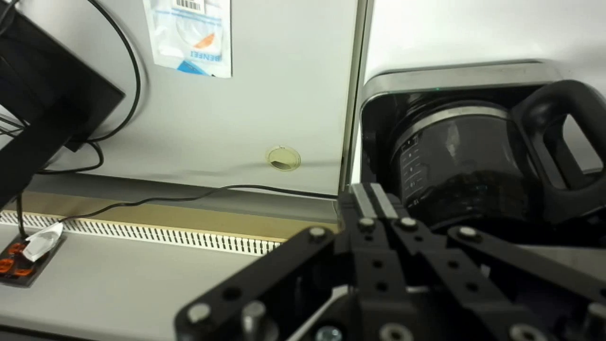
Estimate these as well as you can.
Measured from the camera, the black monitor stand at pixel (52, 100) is 71.0cm away.
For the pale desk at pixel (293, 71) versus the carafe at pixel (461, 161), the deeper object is the pale desk.
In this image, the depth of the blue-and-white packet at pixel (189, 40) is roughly 58.4cm.
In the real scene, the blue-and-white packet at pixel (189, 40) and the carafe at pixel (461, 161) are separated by 48.2cm, point to point.
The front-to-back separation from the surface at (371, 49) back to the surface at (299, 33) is 14.0cm.
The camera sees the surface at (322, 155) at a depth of 70.8cm.
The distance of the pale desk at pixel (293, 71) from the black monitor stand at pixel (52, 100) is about 50.9cm.
